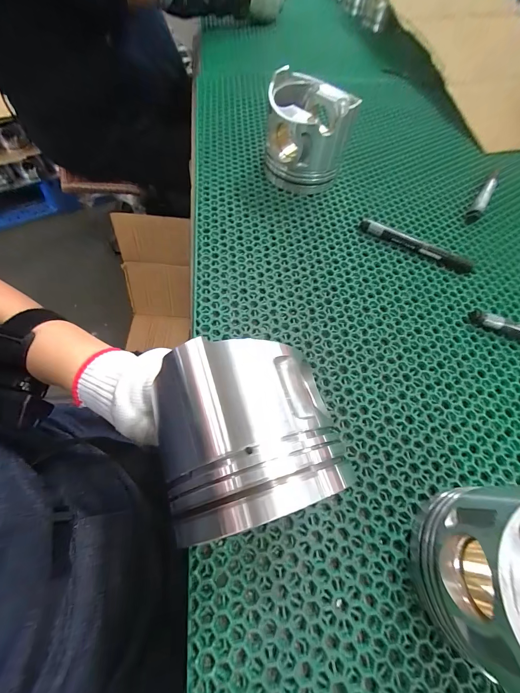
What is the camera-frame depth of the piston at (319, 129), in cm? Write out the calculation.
Opposite edges: (320, 79), (282, 189)
Actual span across the view ≈ 15.3 cm
Apparent span = √((320 - 282)² + (189 - 79)²) = 116 px
Focal length ≈ 290 px
Distance from the camera = focal length · actual span / apparent span = 290 · 15.3 / 116 = 38.2 cm
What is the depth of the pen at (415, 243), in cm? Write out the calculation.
Opposite edges: (359, 224), (472, 270)
Actual span across the view ≈ 15.3 cm
Apparent span = √((472 - 359)² + (270 - 224)²) = 122 px
Distance from the camera = focal length · actual span / apparent span = 290 · 15.3 / 122 = 36.4 cm
